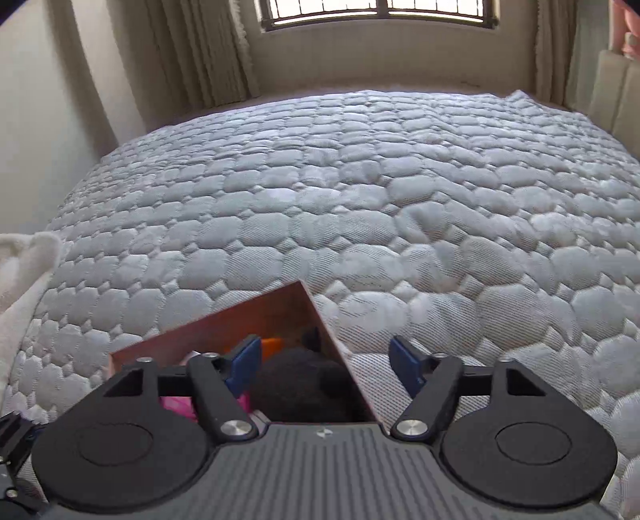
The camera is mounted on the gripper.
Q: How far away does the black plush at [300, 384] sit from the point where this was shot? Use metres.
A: 0.177 metres
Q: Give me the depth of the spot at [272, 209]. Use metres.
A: 0.422 metres
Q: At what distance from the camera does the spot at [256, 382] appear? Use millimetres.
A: 190 millimetres
